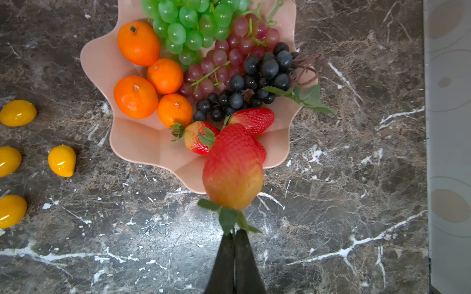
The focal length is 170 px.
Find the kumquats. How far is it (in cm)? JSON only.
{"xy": [175, 109], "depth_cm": 20.0}
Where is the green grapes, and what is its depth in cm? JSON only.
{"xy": [188, 22], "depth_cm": 16.9}
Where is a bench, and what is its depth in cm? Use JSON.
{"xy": [331, 229], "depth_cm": 27.2}
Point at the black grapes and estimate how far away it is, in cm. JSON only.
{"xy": [265, 73], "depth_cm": 16.7}
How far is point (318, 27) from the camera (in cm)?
26.7
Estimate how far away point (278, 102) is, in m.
0.221
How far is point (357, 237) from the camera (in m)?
0.278
